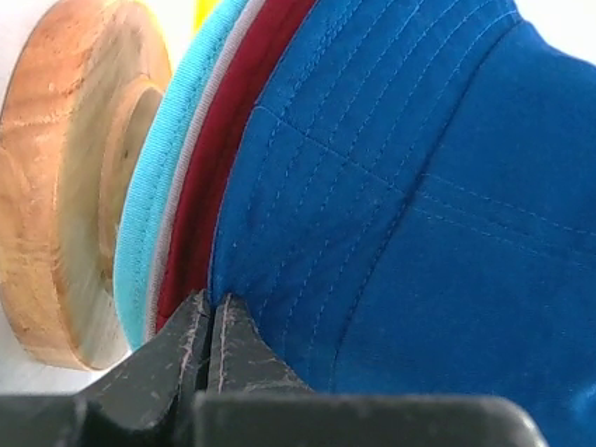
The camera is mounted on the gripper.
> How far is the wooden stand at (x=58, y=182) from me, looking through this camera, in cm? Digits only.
15.8
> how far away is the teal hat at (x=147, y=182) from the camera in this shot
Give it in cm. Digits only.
13.7
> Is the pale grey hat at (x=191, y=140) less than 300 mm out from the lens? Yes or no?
Yes
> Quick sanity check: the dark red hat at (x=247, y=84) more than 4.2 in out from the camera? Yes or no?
Yes
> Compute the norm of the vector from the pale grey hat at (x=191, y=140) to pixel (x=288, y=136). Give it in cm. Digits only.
2.9
